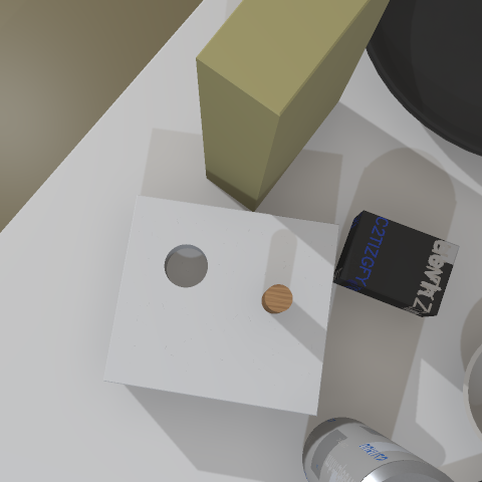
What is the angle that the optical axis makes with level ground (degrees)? 80
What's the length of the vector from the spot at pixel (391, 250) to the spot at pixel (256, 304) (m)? 0.095
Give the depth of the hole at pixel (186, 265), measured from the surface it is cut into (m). 0.016
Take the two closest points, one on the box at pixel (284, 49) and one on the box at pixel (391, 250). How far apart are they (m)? 0.058
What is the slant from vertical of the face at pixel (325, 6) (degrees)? 90
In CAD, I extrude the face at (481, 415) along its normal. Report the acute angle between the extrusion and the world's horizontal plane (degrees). 46
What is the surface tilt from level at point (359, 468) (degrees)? 90
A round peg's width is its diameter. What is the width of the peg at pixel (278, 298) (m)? 0.016
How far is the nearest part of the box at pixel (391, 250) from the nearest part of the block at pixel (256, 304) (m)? 0.006
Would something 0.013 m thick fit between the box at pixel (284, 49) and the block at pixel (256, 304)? Nope.
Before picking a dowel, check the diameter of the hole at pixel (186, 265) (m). 0.027
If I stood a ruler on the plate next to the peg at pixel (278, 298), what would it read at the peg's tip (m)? 0.026
